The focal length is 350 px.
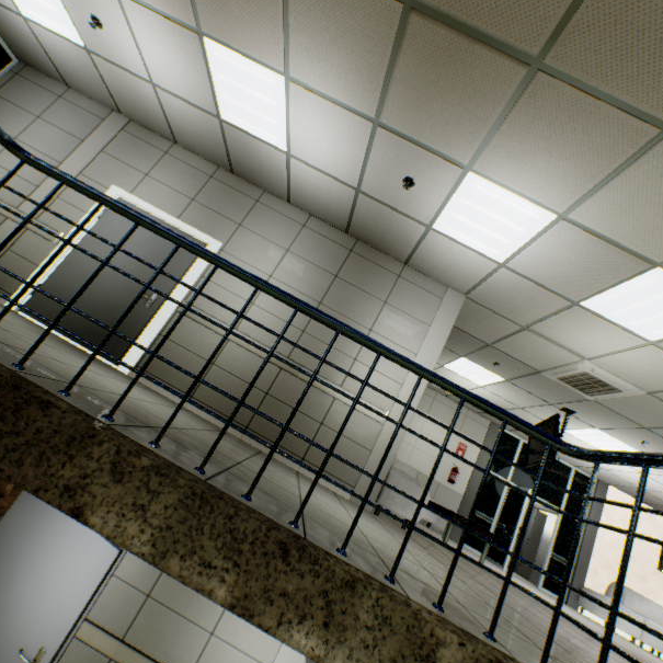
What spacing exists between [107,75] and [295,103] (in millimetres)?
3108

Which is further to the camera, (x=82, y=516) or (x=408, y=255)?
(x=408, y=255)

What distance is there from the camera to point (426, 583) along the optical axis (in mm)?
1959

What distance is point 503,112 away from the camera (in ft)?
9.35

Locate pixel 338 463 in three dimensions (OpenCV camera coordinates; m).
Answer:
(0.08, 1.67, 4.43)

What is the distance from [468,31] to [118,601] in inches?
243

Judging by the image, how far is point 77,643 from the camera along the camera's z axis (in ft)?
11.9

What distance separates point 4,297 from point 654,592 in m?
14.2

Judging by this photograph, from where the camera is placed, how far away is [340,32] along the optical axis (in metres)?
2.91

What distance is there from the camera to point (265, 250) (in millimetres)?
5159

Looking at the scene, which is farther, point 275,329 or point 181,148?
point 181,148

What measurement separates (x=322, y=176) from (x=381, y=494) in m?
4.08

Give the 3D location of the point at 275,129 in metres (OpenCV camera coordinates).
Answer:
(-0.67, -2.40, 4.20)

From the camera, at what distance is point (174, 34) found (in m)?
3.72

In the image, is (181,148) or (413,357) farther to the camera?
(181,148)

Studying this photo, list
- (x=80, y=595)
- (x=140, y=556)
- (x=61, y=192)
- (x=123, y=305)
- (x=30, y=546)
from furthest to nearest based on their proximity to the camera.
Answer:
(x=61, y=192)
(x=123, y=305)
(x=30, y=546)
(x=80, y=595)
(x=140, y=556)

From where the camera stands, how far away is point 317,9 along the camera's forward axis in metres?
2.84

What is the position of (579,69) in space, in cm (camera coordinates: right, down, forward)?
(166, -175, 238)

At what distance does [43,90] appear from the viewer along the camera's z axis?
218 inches

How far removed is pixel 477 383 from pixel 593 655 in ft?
18.2

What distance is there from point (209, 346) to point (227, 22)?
11.3 feet

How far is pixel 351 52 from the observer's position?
9.85 feet

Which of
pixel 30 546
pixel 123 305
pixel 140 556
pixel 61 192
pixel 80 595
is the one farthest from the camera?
pixel 61 192
